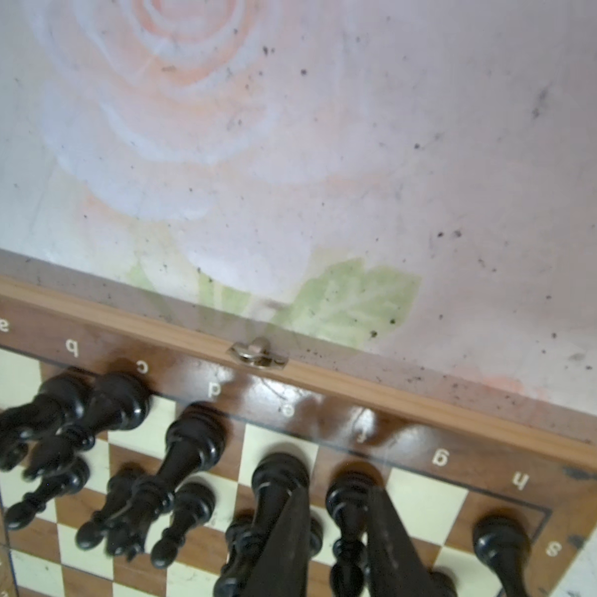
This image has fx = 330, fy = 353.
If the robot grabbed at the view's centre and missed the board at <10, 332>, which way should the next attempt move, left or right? left
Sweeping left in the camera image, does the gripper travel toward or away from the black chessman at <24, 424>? toward
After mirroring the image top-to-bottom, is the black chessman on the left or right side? left
